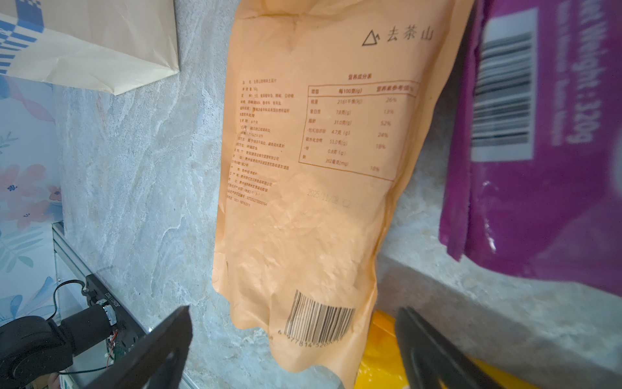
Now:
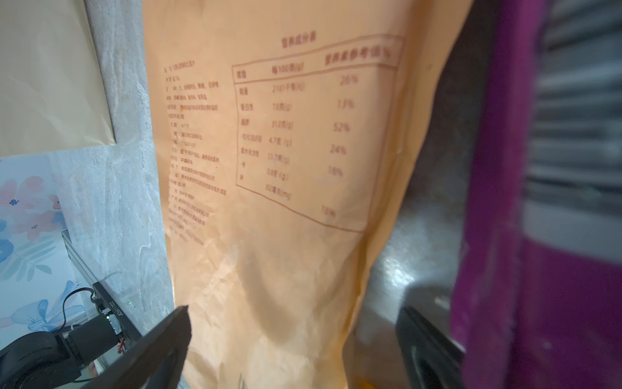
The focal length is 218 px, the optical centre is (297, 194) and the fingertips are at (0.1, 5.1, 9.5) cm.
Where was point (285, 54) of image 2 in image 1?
[350, 83]
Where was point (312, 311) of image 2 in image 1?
[360, 230]
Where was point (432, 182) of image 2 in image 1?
[427, 164]
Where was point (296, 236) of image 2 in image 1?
[351, 185]
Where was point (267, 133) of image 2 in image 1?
[330, 127]
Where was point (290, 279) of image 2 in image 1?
[346, 212]
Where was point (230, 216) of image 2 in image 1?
[292, 183]
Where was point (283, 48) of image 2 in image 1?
[349, 80]
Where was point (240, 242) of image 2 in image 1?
[300, 200]
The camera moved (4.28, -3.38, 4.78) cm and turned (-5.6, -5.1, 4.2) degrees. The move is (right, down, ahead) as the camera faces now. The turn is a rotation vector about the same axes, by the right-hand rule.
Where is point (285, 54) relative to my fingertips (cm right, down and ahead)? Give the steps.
Same point in image 1: (350, 83)
Lens distortion: small
Without the rotation = (350, 83) rotated by (5.6, 5.1, -4.2) degrees = (365, 47)
Shift in x = 365 - 285 = 80 px
Pixels from centre = 365 - 297 = 68 px
Depth = (focal length * move right - pixels from centre * move ahead) / shift = (218 * 4.28 - 68 * 4.78) / 80 = (933.04 - 325.04) / 80 = 608 / 80 = 7.6 cm
Right of the camera ≈ -0.4 cm
Down from the camera ≈ -4.6 cm
Offset = (right, down, depth) - fingertips = (-0.4, -4.6, 7.6) - (0.1, 5.1, 9.5) = (-0.5, -9.7, -1.9) cm
Between the fingers? no
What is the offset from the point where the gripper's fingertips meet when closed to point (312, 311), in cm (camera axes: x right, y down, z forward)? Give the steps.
Same point in image 1: (360, 230)
Lens distortion: small
Without the rotation = (360, 230) rotated by (5.6, 5.1, -4.2) degrees = (383, 204)
Shift in y = 204 - 311 = -107 px
Pixels from centre = 204 - 194 = 10 px
Depth = (focal length * move down - pixels from centre * move ahead) / shift = (218 * (-3.38) - 10 * 4.78) / (-107) = (-736.84 - 47.8) / (-107) = -784.64 / (-107) = 7.3 cm
Right of the camera ≈ 0.5 cm
Down from the camera ≈ 3.7 cm
Offset = (right, down, depth) - fingertips = (0.5, 3.7, 7.3) - (0.1, 5.1, 9.5) = (0.4, -1.4, -2.2) cm
Between the fingers? no
